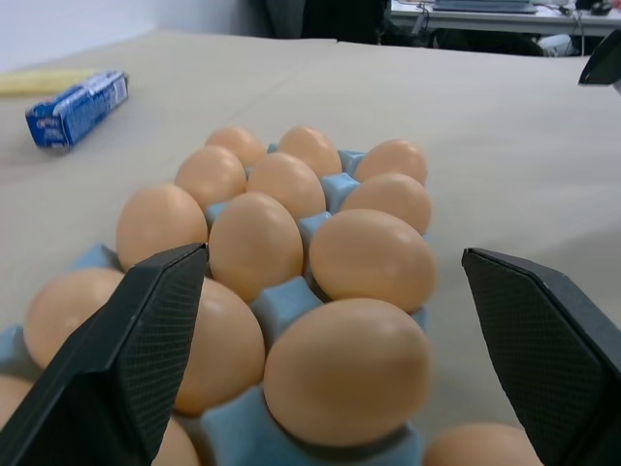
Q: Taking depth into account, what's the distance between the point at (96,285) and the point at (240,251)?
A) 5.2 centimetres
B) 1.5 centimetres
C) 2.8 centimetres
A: A) 5.2 centimetres
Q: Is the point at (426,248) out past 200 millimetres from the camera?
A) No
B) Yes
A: A) No
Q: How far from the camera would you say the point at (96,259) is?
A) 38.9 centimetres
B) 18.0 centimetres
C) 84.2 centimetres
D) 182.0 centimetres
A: B) 18.0 centimetres
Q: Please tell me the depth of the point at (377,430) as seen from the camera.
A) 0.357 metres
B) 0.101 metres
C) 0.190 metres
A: B) 0.101 metres
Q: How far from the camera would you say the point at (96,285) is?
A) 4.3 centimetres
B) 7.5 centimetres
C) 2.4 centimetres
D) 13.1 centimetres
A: D) 13.1 centimetres
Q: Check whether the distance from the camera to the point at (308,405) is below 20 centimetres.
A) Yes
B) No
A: A) Yes
